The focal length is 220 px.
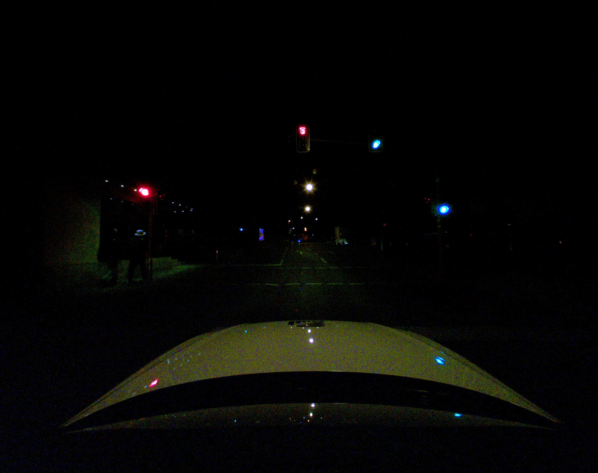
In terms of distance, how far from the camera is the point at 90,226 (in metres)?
7.04

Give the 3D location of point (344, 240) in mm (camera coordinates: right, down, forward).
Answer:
(5807, 772, 31524)

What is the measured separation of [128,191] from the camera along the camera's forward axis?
25.6 feet

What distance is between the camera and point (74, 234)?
6554 millimetres

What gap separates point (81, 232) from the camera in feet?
22.1

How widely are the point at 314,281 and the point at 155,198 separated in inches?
242

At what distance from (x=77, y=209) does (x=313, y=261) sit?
1119cm

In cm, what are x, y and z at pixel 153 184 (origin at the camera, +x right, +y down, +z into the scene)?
(-615, -205, 921)

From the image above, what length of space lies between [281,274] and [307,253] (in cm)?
1168

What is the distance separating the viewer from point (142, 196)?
871 cm

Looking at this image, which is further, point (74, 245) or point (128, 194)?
point (128, 194)

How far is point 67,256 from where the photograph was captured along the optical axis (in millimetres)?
6362

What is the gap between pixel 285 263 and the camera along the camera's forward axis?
13.2m

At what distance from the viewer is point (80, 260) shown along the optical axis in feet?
22.0

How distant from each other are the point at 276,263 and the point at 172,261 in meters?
5.45

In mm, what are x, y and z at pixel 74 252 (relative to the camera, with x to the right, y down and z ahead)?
(-6686, 492, 6544)

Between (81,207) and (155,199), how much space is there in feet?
6.24

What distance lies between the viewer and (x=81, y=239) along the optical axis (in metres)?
6.75

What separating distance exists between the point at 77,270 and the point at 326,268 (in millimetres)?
9096
